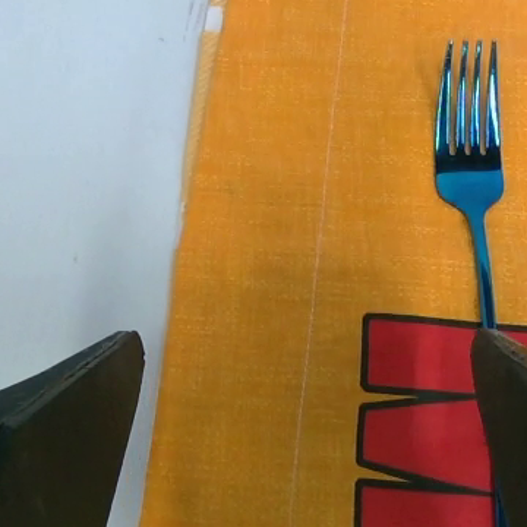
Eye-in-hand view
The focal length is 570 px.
axial distance tip to the blue fork (mm):
76
L/R offset to the blue fork (mm; count right as positive):
+59
